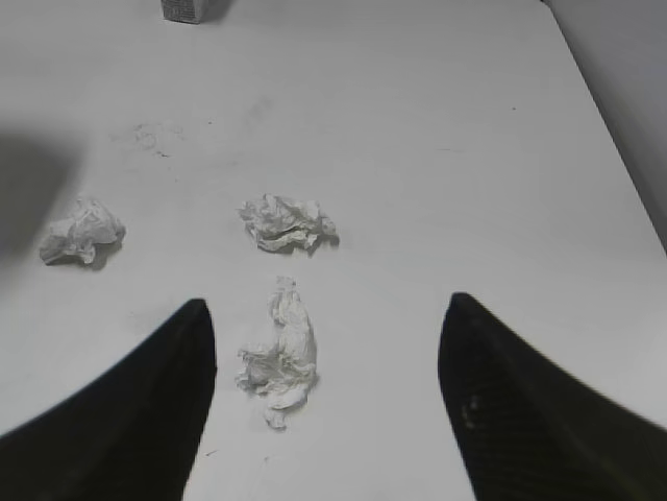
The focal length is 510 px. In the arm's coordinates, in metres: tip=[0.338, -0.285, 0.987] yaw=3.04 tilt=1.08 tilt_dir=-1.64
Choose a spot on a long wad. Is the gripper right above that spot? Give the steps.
Long wad: at (282, 360)
Spot straight below the gripper: (345, 500)
Error right in the picture: about -0.034 m
Error up in the picture: about 0.070 m
Picture right, in the arm's axes = (cos(yaw), sin(yaw)) = (cos(3.04), sin(3.04)) = (-0.995, 0.101)
Picture up, in the arm's axes = (-sin(yaw), cos(yaw)) = (-0.101, -0.995)
Move = error right * picture right + error up * picture up = -0.034 * (-0.995, 0.101) + 0.070 * (-0.101, -0.995) = (0.027, -0.073) m
Goal = tip + move = (0.338, -0.285) + (0.027, -0.073) = (0.365, -0.358) m
Length of the move = sqrt(0.027^2 + (-0.073)^2) = 0.078 m
Lined up (within 0.02 m)? 0.078 >= 0.02, so no
